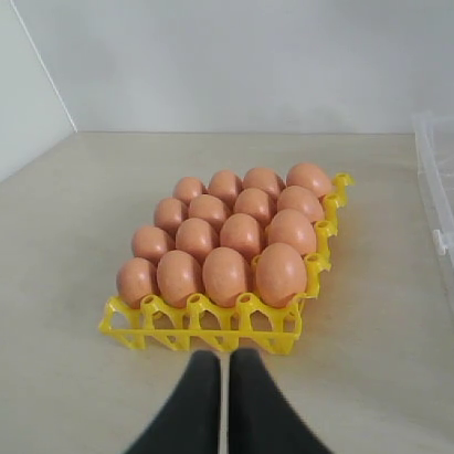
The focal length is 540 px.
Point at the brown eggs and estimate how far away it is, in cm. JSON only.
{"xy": [278, 273], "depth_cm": 45.0}
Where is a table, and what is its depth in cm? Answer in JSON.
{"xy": [9, 366], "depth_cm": 55.5}
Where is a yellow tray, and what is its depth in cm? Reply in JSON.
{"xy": [208, 329], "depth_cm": 46.3}
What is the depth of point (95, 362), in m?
0.52
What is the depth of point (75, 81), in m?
1.01
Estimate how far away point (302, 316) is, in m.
0.49
